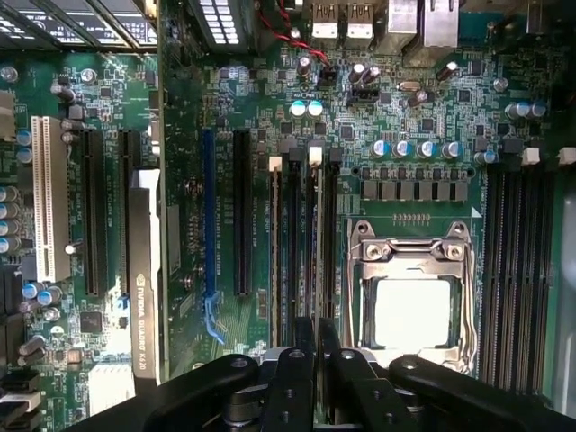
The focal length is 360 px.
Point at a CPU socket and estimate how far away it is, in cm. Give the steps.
Pixel: (417, 281)
Edges: (359, 297), (473, 297)
Span in the image = 473 - 359 = 114 px
Real span ~ 6.6 cm
Distance = focal length * real span / span in the image = 360 * 6.6 / 114 = 20.8 cm
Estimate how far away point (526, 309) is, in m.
0.20
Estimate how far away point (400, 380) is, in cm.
9.8
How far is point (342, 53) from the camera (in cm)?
19.3
